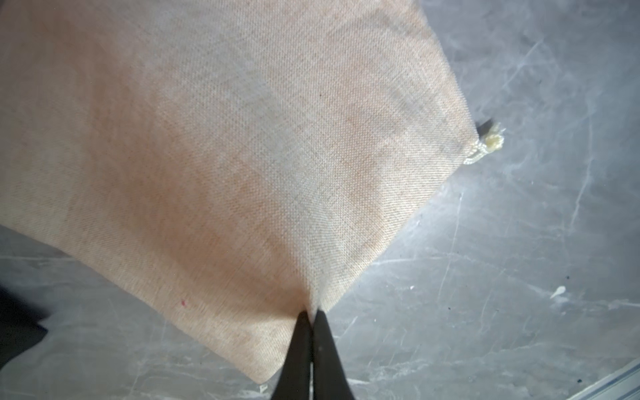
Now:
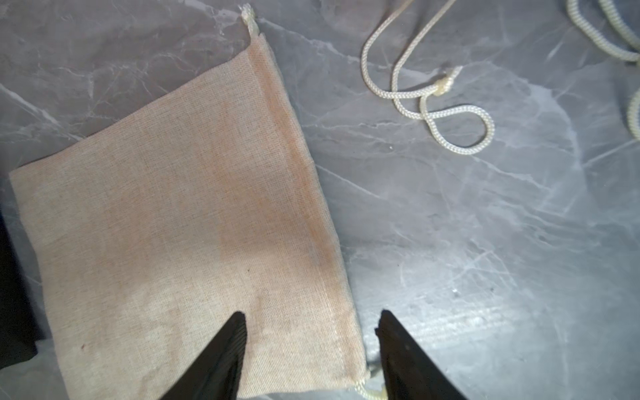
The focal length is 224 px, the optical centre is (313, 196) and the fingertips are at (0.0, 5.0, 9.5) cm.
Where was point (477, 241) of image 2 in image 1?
[529, 34]
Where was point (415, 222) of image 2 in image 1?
[471, 26]
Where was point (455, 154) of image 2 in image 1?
out of view
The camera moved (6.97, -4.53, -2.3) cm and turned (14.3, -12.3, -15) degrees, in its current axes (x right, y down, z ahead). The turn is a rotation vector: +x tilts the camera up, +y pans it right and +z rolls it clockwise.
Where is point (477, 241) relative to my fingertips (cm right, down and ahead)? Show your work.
In image 1: (529, 34)
Lens distortion: small
Corrected for the turn = (529, 34) rotated by (-14.3, 12.3, 15) degrees = (645, 148)
Disparity in x = 645 - 477 = 168 px
Pixels from centre = 645 - 313 = 332 px
Depth = (focal length · move right - pixels from centre · move ahead) / disparity = (224 · 6.97 - 332 · (-2.3)) / 168 = (1561.28 - (-763.6)) / 168 = 2324.88 / 168 = 13.8 cm
Right of the camera ≈ 10.2 cm
Down from the camera ≈ 2.6 cm
From the fingertips = (right, down, depth) - fingertips = (10.2, 2.6, 13.8) - (0.0, 5.0, 9.5) = (10.2, -2.4, 4.3) cm
If I closed now, would that point be between the fingertips? no
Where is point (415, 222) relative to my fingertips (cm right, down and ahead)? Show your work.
In image 1: (471, 26)
Lens distortion: small
Corrected for the turn = (471, 26) rotated by (-14.3, 12.3, 15) degrees = (564, 129)
Disparity in x = 564 - 415 = 149 px
Pixels from centre = 564 - 313 = 251 px
Depth = (focal length · move right - pixels from centre · move ahead) / disparity = (224 · 6.97 - 251 · (-2.3)) / 149 = (1561.28 - (-577.3)) / 149 = 2138.58 / 149 = 14.4 cm
Right of the camera ≈ 6.6 cm
Down from the camera ≈ 1.5 cm
From the fingertips = (right, down, depth) - fingertips = (6.6, 1.5, 14.4) - (0.0, 5.0, 9.5) = (6.6, -3.5, 4.9) cm
If I closed now, would that point be between the fingertips? no
